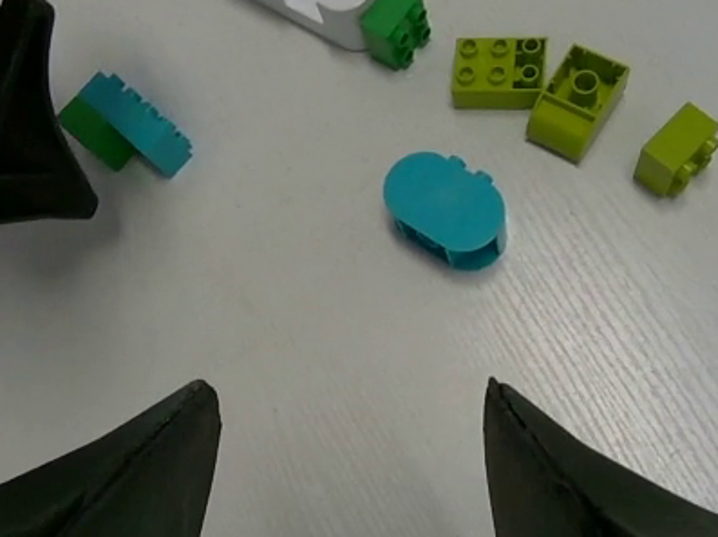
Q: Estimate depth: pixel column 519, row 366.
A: 13.4 in
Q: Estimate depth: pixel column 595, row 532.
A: 2.9 in
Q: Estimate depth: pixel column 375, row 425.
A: 13.7 in
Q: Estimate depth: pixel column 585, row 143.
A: 13.9 in
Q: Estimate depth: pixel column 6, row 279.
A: 16.9 in
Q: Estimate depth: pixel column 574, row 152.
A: 14.2 in
